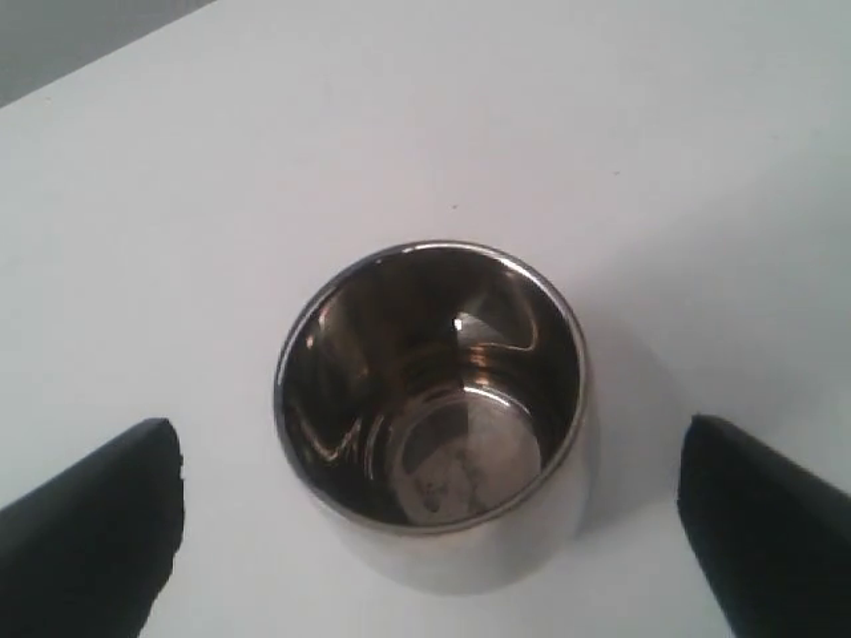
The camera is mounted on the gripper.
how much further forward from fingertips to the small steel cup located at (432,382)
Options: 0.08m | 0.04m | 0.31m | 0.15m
0.08m
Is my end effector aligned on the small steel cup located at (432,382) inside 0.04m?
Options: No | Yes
Yes
